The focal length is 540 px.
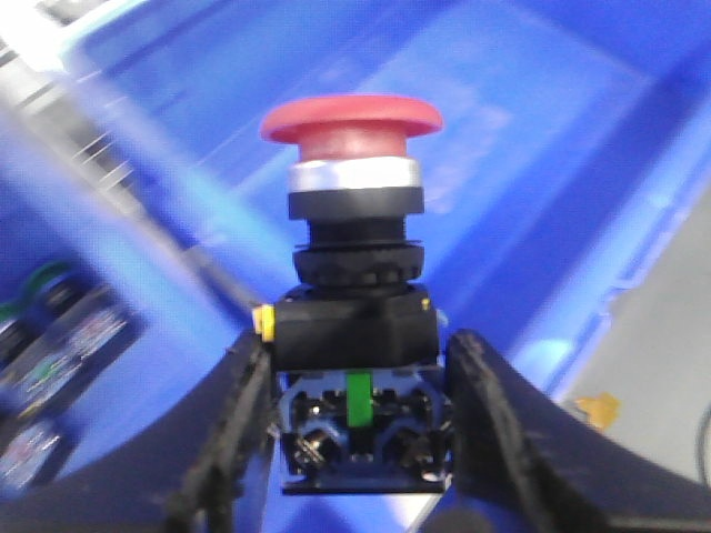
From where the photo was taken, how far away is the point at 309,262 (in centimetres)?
11.0

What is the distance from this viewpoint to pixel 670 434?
3.455ft

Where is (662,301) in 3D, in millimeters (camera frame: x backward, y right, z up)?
(-1179, 657, -129)

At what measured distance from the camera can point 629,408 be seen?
1.083 metres

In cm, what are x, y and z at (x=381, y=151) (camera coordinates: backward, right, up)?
(-10.8, 0.5, 1.8)

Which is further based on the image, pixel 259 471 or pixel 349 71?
pixel 349 71

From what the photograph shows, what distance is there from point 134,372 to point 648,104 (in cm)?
49.6

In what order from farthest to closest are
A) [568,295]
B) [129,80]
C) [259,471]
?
1. [129,80]
2. [568,295]
3. [259,471]

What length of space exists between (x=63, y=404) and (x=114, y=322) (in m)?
0.061

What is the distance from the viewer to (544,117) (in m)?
0.506

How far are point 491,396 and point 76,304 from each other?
0.358 metres

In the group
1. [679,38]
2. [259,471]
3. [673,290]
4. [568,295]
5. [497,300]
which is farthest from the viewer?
[673,290]

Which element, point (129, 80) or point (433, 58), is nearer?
point (129, 80)

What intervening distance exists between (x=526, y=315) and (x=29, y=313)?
0.356 m

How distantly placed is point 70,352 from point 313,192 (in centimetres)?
32.1

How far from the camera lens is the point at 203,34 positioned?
386 mm

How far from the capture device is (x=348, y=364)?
0.105 m

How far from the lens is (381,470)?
4.30 inches

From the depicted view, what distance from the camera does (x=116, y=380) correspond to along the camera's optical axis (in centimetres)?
38.1

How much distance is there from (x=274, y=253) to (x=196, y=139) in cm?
23.7

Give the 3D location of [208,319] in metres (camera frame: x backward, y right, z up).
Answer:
(-0.235, -0.064, -0.033)

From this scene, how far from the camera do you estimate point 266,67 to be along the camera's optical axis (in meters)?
0.462

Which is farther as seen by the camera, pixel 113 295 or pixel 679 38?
pixel 679 38
